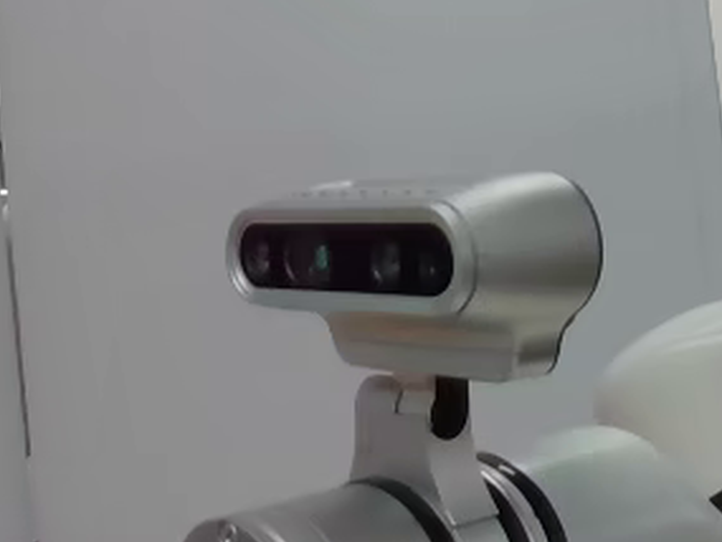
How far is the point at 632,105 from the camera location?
79.1 centimetres

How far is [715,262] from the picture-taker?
0.779m

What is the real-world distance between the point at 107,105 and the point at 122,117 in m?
0.012

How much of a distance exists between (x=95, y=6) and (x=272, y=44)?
0.108 metres

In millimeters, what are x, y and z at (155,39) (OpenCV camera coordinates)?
(-114, -129, 858)

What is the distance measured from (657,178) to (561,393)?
12.1 cm

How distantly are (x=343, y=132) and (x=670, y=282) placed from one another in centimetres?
19.0

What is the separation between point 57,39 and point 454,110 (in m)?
0.234

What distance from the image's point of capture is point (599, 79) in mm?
795

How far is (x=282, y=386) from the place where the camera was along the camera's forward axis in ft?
2.737

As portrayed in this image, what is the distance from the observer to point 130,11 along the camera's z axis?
0.862 metres

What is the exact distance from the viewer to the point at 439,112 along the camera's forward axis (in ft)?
2.677

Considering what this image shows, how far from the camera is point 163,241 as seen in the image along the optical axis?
2.799 feet

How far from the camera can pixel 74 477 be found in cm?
86.4

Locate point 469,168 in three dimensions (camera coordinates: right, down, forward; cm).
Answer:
(5.7, -5.4, 81.1)

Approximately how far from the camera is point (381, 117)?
82.4 cm

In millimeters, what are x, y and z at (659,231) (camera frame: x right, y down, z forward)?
(152, -20, 786)

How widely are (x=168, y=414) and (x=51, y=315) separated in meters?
0.089
